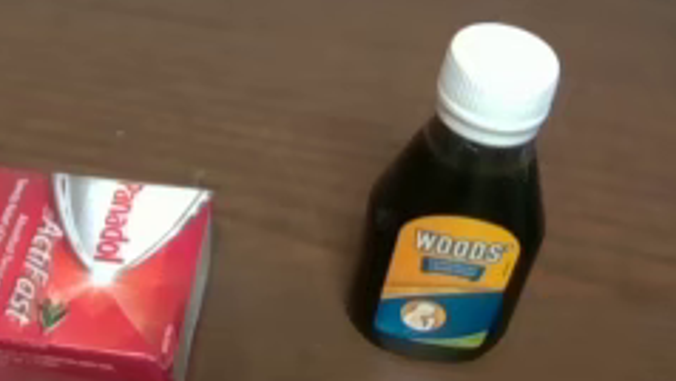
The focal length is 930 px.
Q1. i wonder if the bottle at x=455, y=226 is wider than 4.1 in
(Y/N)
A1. N

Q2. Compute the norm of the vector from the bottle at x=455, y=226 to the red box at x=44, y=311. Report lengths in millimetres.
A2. Estimated: 119 mm.

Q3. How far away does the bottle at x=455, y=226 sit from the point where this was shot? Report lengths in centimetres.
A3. It's roughly 26.3 cm from the lens.

